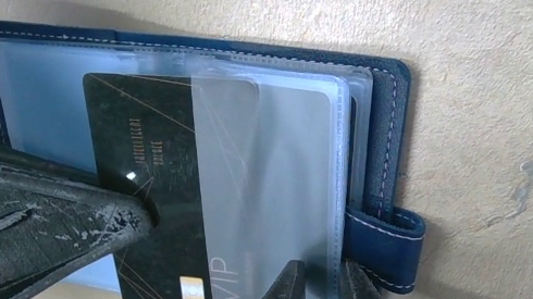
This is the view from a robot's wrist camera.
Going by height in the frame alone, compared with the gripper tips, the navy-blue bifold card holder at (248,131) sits higher.
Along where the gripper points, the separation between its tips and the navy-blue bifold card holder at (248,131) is 2.5 cm.
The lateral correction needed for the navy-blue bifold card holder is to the left.
